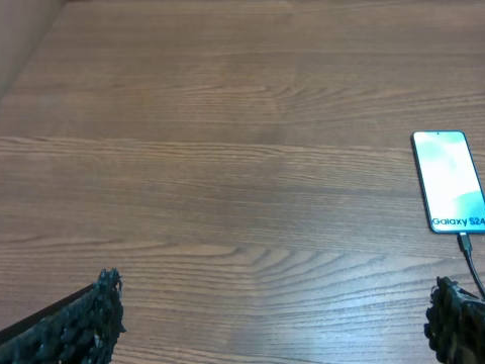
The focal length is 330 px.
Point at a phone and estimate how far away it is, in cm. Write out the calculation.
Location: (453, 193)
Edge pixels: (421, 188), (477, 176)
Size in pixels = √((477 − 421)² + (188 − 176)²) = 57 px
Actual size ≈ 7.8 cm
Depth = focal length × actual size / size in pixels = 330 × 7.8 / 57 = 45.2 cm
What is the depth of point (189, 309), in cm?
38.0
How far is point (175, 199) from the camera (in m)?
0.455
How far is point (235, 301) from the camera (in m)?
0.383
